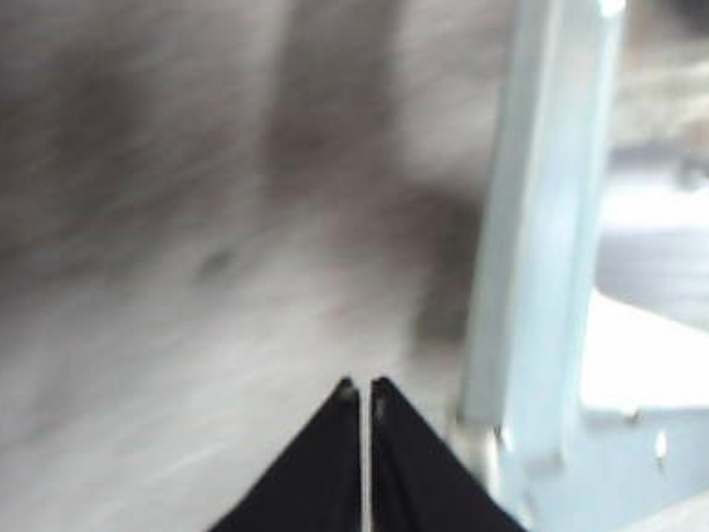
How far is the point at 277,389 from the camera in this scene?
17.0cm

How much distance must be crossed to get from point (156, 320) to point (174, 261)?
0.033 feet

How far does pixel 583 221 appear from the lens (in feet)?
0.511

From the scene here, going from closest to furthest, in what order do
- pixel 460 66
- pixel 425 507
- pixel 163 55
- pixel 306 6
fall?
pixel 425 507
pixel 163 55
pixel 306 6
pixel 460 66

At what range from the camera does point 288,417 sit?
6.88 inches

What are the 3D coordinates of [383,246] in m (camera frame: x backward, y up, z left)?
(-0.191, 0.004, -0.007)

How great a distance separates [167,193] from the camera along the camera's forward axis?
0.134m

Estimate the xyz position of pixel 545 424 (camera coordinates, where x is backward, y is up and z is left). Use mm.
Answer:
(-151, -28, -34)

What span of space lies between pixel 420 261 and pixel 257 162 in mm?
68

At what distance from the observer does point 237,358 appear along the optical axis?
0.157 m

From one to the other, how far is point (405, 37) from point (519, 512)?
9.9 cm

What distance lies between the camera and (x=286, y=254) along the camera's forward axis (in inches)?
6.39

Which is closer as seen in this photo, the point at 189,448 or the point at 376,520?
the point at 376,520

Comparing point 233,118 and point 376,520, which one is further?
point 233,118

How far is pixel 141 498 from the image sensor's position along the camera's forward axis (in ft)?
0.478

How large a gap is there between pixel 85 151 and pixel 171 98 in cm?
1.7

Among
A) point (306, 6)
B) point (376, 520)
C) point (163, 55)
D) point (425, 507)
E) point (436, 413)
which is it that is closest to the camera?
point (425, 507)

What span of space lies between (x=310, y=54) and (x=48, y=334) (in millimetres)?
69

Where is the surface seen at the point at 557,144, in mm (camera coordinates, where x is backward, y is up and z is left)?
(-144, 21, -36)

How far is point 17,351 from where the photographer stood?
12.0 centimetres

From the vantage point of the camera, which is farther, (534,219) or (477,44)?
(477,44)

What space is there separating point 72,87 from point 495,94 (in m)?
0.132

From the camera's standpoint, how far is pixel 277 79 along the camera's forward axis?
14.9 cm
